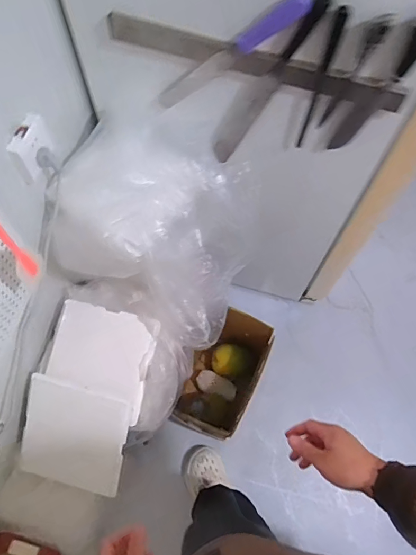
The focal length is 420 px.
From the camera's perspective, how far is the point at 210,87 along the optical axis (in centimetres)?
73.9

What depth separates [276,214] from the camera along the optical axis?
1.279 m

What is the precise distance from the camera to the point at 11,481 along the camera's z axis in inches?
35.42

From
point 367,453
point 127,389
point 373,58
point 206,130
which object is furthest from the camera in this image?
point 127,389

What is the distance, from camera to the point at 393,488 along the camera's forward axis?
48.1 cm

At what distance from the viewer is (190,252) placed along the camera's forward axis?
33.71 inches

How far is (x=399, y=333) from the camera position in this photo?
1.422 meters

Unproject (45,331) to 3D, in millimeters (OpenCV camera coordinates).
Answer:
(-356, 118, 923)

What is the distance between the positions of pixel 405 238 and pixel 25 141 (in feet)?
4.198

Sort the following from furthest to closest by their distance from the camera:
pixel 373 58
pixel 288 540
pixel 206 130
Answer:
pixel 288 540
pixel 206 130
pixel 373 58

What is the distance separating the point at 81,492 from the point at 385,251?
121.8 cm

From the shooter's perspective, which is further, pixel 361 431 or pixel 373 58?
pixel 361 431

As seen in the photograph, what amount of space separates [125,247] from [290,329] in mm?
810

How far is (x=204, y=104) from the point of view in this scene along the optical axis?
2.504 feet

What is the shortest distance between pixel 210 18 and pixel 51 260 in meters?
0.544

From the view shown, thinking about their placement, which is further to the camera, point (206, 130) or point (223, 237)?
point (223, 237)

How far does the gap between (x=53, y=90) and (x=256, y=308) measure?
2.900 ft

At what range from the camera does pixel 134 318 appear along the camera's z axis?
92.2 centimetres

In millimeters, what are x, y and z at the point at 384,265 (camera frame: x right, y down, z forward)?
(632, -43, 1489)

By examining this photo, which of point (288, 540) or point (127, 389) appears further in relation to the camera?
point (288, 540)

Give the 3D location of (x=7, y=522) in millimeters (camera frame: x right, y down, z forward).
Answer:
(-427, 522, 896)

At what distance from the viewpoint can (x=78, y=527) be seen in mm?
900

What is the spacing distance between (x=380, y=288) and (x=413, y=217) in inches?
11.33
